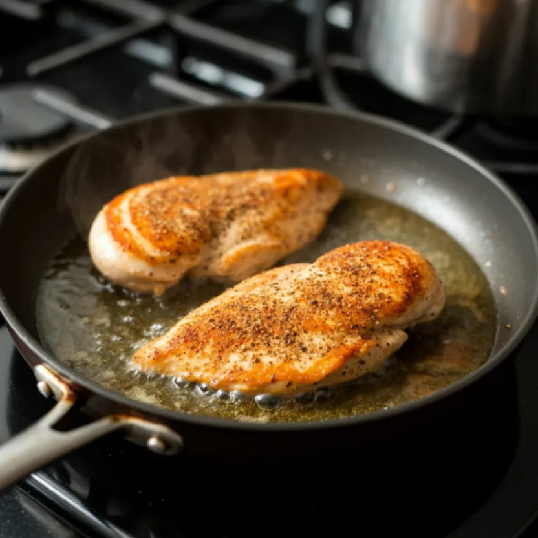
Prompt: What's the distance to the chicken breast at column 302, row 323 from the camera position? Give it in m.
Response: 0.591 m

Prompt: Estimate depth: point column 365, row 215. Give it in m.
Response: 0.714 m

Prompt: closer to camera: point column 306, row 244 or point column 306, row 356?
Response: Point column 306, row 356

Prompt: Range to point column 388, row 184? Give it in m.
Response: 0.737 m

